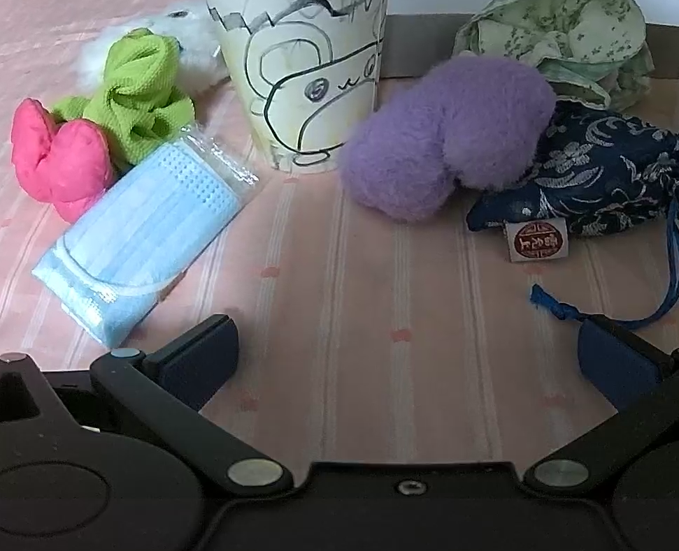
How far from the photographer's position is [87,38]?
0.325m

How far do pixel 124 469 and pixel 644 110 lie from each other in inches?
10.03

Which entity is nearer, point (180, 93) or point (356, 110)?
point (356, 110)

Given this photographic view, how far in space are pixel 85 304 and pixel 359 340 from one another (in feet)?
0.289

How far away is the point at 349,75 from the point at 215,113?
0.091 m

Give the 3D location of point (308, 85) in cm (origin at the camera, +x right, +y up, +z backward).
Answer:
(-1.2, 6.5, -17.2)

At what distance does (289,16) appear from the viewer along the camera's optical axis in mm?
148

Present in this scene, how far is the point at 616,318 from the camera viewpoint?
14.9 centimetres

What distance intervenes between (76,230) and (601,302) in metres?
0.175

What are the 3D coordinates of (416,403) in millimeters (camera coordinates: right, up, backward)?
(21, -36, -142)

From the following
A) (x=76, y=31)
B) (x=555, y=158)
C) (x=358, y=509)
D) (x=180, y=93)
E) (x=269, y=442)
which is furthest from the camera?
(x=76, y=31)

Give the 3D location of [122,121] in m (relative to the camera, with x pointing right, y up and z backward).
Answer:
(-0.081, 0.053, -0.174)

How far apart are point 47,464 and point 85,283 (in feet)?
0.348

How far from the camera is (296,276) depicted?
17.3cm

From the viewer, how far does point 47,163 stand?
16.6cm

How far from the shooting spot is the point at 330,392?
14.7cm

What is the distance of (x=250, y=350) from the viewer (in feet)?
0.517

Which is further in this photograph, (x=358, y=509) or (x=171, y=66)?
(x=171, y=66)

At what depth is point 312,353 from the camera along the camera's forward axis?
0.510ft

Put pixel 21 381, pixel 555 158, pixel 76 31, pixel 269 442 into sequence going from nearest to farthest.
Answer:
pixel 21 381, pixel 269 442, pixel 555 158, pixel 76 31

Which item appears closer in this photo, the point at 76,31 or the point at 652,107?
the point at 652,107

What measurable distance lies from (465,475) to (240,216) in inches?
5.83

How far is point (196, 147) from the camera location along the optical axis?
0.614 ft
